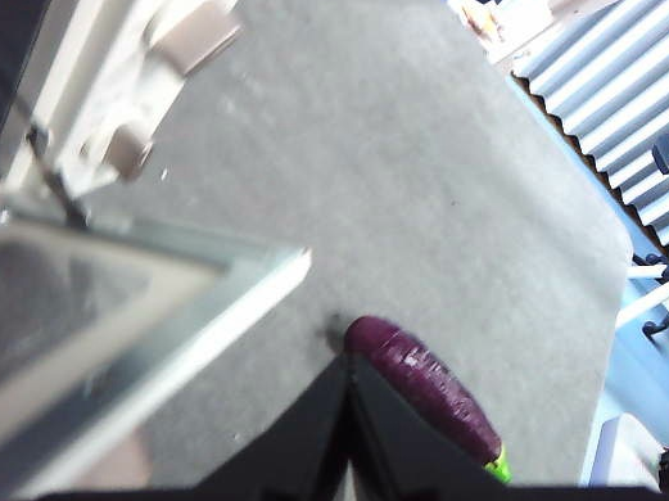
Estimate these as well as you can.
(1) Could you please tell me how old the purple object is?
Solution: The photo can't show its age.
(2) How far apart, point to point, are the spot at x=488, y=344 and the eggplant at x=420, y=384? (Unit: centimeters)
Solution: 15.2 centimeters
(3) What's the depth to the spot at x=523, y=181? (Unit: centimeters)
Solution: 75.1 centimeters
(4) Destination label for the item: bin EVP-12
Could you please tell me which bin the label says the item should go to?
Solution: The item should go to bin EVP-12.
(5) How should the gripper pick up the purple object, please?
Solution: Gently, around its middle.
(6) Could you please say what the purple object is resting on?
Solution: A grey surface.
